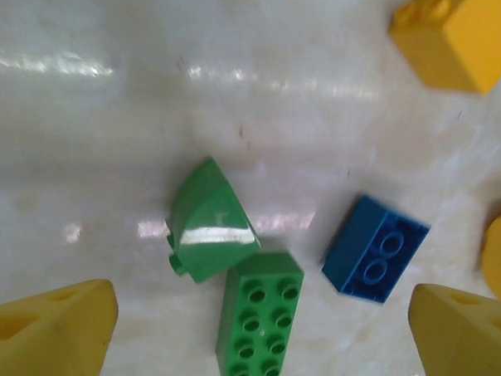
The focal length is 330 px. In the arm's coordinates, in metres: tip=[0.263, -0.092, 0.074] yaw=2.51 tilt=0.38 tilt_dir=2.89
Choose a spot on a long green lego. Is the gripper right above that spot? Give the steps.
Long green lego: at (258, 314)
Where the gripper would land: (232, 244)
Offset right in the picture ≈ 0.015 m
Offset up in the picture ≈ -0.046 m
Picture right, in the arm's axes = (cos(yaw), sin(yaw)) = (cos(2.51), sin(2.51)) = (-0.807, 0.590)
Picture up, in the arm's axes = (-sin(yaw), cos(yaw)) = (-0.590, -0.807)
Move = offset right × picture right + offset up × picture up = 0.015 × (-0.807, 0.590) + (-0.046) × (-0.590, -0.807) = (0.015, 0.046) m
Target = tip + move = (0.263, -0.092) + (0.015, 0.046) = (0.278, -0.046) m
Distance to move = √(0.015² + 0.046²) = 0.048 m
Lined up (within 0.02 m)? 0.048 ≥ 0.02, so no
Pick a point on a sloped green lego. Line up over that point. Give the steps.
Sloped green lego: at (212, 222)
Where the gripper would land: (232, 244)
Offset right in the picture ≈ -0.007 m
Offset up in the picture ≈ 0.010 m
Picture right, in the arm's axes = (cos(yaw), sin(yaw)) = (cos(2.51), sin(2.51)) = (-0.807, 0.590)
Picture up, in the arm's axes = (-sin(yaw), cos(yaw)) = (-0.590, -0.807)
Move = offset right × picture right + offset up × picture up = -0.007 × (-0.807, 0.590) + 0.010 × (-0.590, -0.807) = (0.000, -0.012) m
Target = tip + move = (0.263, -0.092) + (0.000, -0.012) = (0.263, -0.104) m
Distance to move = √(0.000² + (-0.012)²) = 0.012 m
Lined up before the move (within 0.02 m)? 0.012 < 0.02, so yes
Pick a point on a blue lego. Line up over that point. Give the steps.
Blue lego: at (373, 247)
Where the gripper would land: (232, 244)
Offset right in the picture ≈ 0.074 m
Offset up in the picture ≈ -0.020 m
Picture right, in the arm's axes = (cos(yaw), sin(yaw)) = (cos(2.51), sin(2.51)) = (-0.807, 0.590)
Picture up, in the arm's axes = (-sin(yaw), cos(yaw)) = (-0.590, -0.807)
Move = offset right × picture right + offset up × picture up = 0.074 × (-0.807, 0.590) + (-0.020) × (-0.590, -0.807) = (-0.048, 0.060) m
Target = tip + move = (0.263, -0.092) + (-0.048, 0.060) = (0.215, -0.032) m
Distance to move = √((-0.048)² + 0.060²) = 0.077 m
Lined up before the move (within 0.02 m)? 0.077 ≥ 0.02, so no
